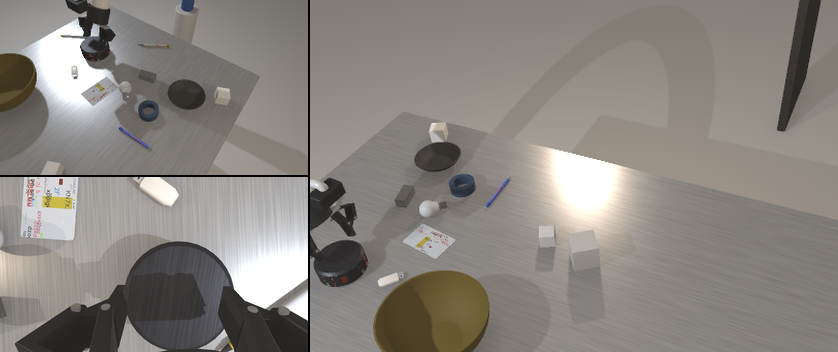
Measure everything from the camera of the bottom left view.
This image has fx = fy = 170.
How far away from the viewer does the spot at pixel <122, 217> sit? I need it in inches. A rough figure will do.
6
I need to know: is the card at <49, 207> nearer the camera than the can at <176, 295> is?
no
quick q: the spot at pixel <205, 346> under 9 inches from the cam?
yes
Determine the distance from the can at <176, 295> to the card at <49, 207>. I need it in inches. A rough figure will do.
6
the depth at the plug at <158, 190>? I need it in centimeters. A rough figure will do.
15
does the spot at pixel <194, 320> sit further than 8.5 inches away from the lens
no
